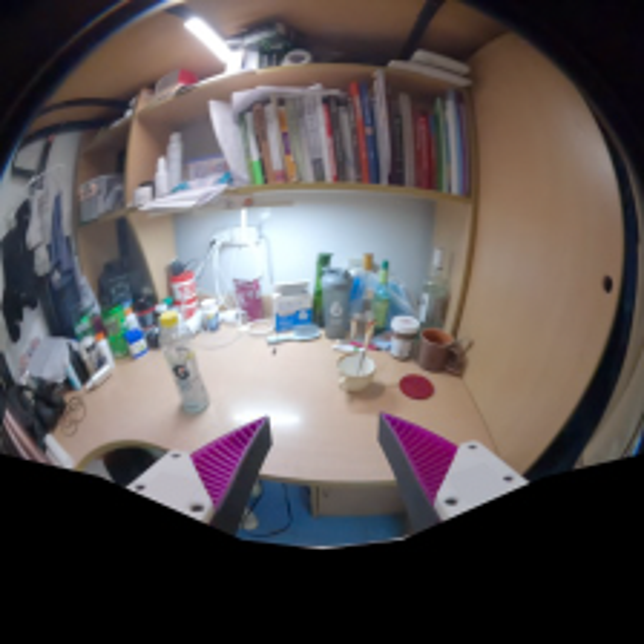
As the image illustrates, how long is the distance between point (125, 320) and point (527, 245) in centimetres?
113.1

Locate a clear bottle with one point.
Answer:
[188,380]

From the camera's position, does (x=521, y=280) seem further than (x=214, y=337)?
No

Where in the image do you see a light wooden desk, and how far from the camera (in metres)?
[303, 418], 0.516 metres

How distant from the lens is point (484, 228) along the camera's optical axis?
489 mm

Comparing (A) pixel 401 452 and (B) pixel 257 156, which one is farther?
(B) pixel 257 156

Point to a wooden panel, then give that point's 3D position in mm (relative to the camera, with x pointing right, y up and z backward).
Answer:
(533, 260), at (381, 110, -321)

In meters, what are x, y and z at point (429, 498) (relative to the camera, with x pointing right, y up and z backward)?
(0.037, -0.061, -0.064)

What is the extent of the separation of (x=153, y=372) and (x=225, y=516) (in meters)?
0.730

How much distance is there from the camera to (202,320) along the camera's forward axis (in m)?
0.826

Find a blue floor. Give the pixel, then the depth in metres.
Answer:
(314, 530), 0.816 metres

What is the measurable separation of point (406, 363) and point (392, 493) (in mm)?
539

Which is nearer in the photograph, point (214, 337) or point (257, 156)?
point (257, 156)

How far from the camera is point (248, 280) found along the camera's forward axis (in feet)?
2.754

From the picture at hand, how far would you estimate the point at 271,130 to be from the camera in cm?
48.9

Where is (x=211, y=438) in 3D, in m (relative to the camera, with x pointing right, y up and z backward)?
(-0.233, -0.245, -0.443)

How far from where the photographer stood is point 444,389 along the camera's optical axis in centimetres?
59.1

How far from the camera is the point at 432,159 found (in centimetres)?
51.2

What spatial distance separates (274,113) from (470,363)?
835 millimetres

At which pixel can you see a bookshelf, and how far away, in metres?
(317, 139), 0.516 metres

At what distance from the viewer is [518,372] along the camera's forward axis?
0.369 metres

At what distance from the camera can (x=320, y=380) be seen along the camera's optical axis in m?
0.633
